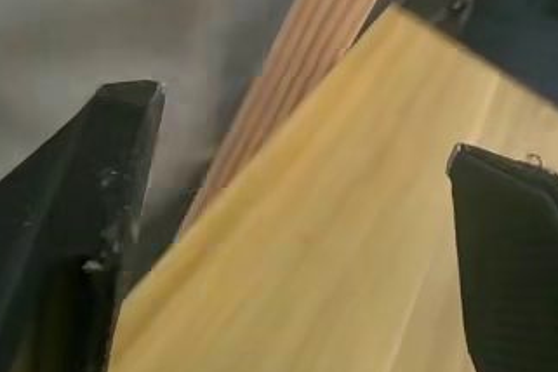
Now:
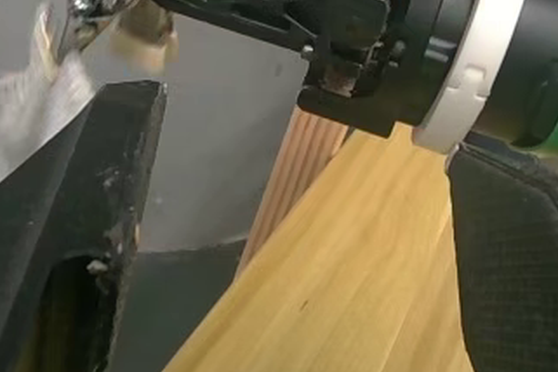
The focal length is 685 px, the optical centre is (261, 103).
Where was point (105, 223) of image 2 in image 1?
on the gripper
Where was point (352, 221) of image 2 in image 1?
[363, 139]
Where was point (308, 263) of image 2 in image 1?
[310, 185]
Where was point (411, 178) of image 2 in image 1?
[434, 93]
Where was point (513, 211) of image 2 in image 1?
on the gripper
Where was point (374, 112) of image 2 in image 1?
moved
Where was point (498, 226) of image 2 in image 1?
on the gripper
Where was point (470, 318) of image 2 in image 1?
on the gripper
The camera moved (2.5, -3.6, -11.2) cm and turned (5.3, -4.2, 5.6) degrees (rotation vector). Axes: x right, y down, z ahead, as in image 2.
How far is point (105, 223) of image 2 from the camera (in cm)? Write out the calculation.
Same point in image 1: it moves with the camera, so can't triangulate
Depth by eye: about 6.5 cm
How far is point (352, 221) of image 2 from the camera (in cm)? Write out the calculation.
Same point in image 1: (363, 139)
Lens distortion: small
With the camera's turn undone = (363, 139) rotated by (-5.3, 4.2, -5.6) degrees = (422, 191)
Parallax in x = 422 - 352 = 70 px
Pixels from centre = 422 - 261 = 161 px
Depth = (focal length * move right - pixels from centre * move ahead) / parallax = (685 * 2.5 - 161 * (-11.2)) / 70 = (1712.5 - (-1803.2)) / 70 = 3515.7 / 70 = 50.2 cm
